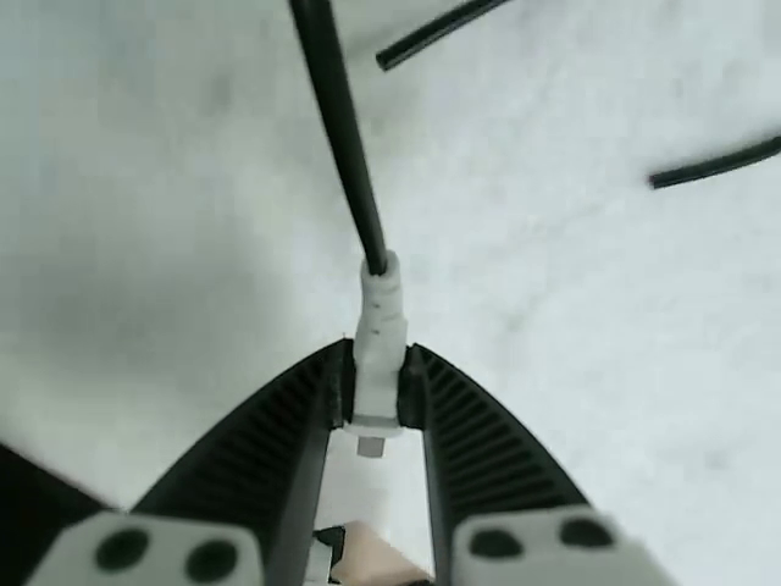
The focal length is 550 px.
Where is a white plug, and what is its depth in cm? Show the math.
Location: (378, 414)
Opposite edges: (354, 352), (404, 356)
Size in pixels = √((404 − 354)² + (356 − 352)²) = 50 px
Real size ≈ 1.1 cm
Depth = focal length × real size / size in pixels = 550 × 1.1 / 50 = 12.1 cm
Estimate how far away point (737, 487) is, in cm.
19.9
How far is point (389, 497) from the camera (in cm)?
20.3
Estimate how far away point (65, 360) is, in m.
0.188
